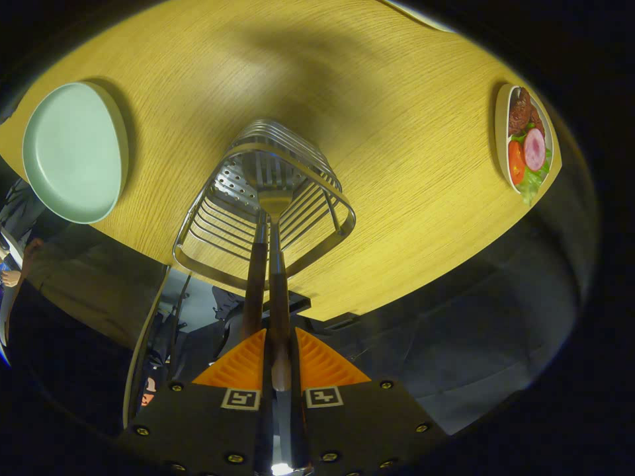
1. Work out which of the spot at pixel (132, 118) and the spot at pixel (455, 243) is closer to the camera.
the spot at pixel (132, 118)
2. Estimate the camera's range to the spot at pixel (251, 381). [centimetres]
7.2 cm
3. Where along the depth axis is the spot at pixel (195, 299), counting from the camera (centimetres)?
128.3 cm
4. I need to know: is the table at (415, 131) over 30 cm from the camera?
no
5. What's the distance to the spot at pixel (323, 238) from the camera position (centimetres)?
27.3 cm
6. Relative to the camera, is the spot at pixel (117, 198) nearer than the spot at pixel (394, 385)?
no
7. The spot at pixel (394, 385) is how far from the table at (415, 131) (centimetres)?
22.5 cm
